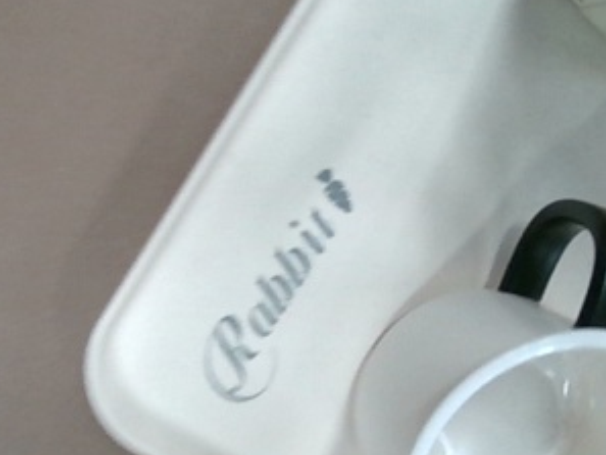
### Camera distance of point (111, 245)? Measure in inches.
About 10.6 inches.

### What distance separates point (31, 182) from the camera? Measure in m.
Somewhere near 0.264 metres.

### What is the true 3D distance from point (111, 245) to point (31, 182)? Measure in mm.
Best guess: 33 millimetres.

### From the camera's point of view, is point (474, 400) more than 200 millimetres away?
Yep.

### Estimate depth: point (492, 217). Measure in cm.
Roughly 28.2 centimetres from the viewpoint.

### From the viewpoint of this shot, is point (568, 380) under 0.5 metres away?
Yep.

